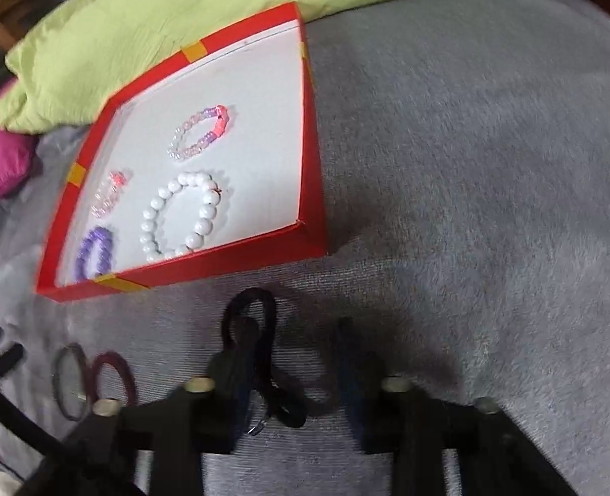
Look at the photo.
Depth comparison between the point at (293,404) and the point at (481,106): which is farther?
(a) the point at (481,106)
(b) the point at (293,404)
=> (a)
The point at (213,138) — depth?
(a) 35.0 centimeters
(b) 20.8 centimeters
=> (b)
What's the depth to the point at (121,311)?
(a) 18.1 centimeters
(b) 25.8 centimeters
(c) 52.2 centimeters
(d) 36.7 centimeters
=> (a)
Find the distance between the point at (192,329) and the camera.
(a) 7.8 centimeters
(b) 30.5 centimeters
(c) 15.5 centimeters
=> (c)
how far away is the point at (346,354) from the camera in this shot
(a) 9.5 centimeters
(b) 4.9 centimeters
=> (a)
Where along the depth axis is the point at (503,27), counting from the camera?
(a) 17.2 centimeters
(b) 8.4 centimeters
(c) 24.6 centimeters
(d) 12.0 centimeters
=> (a)
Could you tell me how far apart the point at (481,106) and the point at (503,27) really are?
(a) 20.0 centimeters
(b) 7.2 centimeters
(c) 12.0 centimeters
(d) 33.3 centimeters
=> (c)
